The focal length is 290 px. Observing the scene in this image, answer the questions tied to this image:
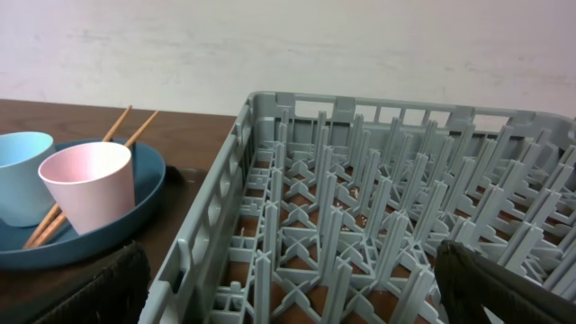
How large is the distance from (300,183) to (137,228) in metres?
0.198

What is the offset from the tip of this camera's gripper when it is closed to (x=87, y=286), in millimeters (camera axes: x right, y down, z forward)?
(-48, -4, -25)

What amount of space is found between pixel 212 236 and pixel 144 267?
0.153m

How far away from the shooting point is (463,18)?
506 millimetres

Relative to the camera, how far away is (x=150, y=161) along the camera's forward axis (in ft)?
1.260

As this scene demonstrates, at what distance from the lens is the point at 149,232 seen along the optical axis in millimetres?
321

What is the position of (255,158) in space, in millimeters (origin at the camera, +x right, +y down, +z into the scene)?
(-46, -3, 445)

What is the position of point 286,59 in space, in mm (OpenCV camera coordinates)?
(2, -192, 556)

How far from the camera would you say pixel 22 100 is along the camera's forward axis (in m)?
0.626

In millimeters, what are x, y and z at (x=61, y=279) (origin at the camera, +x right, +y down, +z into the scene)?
(-204, 109, 264)

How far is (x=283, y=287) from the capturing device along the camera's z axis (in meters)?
0.258

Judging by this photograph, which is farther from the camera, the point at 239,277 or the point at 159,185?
the point at 159,185

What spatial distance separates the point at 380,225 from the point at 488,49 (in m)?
0.440

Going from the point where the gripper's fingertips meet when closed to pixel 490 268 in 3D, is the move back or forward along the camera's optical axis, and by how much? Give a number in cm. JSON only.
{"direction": "back", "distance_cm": 2.3}

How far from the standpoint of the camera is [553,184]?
38.0 centimetres

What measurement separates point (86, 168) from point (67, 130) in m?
0.291

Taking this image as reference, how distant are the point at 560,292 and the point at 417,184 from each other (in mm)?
156

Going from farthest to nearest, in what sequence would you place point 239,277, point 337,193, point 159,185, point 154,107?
point 154,107
point 337,193
point 159,185
point 239,277

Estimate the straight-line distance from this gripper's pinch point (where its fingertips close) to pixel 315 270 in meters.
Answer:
0.200

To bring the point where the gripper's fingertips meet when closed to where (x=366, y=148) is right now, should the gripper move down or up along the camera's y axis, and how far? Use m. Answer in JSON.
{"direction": "up", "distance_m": 0.053}

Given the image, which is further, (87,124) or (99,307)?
(87,124)

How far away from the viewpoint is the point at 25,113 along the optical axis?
0.572m

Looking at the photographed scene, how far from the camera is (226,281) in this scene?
0.902 ft

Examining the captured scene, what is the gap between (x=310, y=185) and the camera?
1.292 feet

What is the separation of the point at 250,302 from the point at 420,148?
1.148ft

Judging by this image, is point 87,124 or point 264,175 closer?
point 264,175

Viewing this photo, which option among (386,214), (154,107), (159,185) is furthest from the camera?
(154,107)
